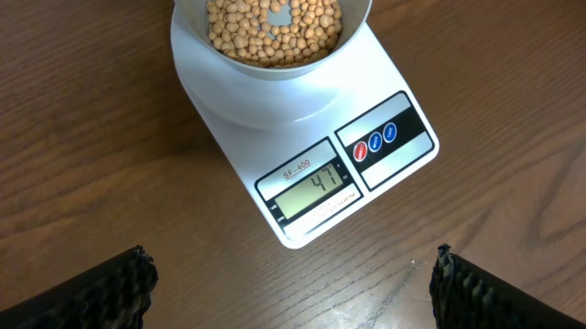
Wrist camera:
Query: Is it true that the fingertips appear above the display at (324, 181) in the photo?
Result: No
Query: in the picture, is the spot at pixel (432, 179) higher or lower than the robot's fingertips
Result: Higher
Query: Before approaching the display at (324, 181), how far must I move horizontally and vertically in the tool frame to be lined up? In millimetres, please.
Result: Right 23 mm and down 39 mm
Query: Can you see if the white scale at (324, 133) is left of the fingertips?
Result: No
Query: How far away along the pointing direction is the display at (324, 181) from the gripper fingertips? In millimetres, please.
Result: ~128 mm
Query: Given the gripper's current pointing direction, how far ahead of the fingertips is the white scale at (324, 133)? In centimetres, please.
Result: ~14.5 cm
